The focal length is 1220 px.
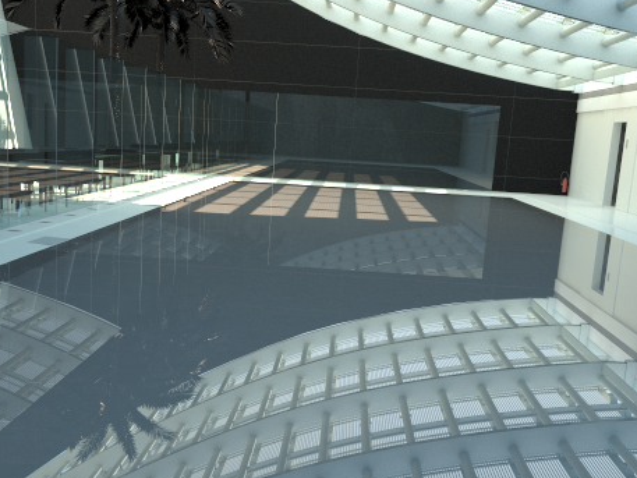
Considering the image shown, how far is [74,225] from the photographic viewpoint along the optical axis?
18427mm

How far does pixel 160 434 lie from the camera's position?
6125mm

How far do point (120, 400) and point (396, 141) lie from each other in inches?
1345

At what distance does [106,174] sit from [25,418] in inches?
706

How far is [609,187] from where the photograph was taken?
3592 cm

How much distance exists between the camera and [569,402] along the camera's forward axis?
764cm

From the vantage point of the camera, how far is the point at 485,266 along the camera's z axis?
16133 mm

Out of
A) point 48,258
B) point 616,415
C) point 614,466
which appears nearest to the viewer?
point 614,466

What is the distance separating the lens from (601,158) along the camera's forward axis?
121ft

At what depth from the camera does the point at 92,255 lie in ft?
47.5

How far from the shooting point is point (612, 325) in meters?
11.3

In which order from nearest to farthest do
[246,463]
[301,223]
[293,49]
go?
[246,463]
[301,223]
[293,49]

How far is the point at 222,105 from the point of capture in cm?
4064

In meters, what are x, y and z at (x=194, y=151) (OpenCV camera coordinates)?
(-3.69, -2.53, 37.39)

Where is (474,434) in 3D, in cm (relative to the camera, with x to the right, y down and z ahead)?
(85, 105, 659)

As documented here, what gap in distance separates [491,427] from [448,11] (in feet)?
75.7

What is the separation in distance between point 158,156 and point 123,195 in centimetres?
468

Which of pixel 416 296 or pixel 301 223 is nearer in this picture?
pixel 416 296

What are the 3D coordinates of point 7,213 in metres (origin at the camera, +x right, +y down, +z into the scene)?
(-4.24, -0.34, 16.91)

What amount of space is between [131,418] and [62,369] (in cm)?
135

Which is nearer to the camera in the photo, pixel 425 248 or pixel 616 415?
pixel 616 415

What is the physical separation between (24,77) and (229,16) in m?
24.5

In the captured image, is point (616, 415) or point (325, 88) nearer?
point (616, 415)
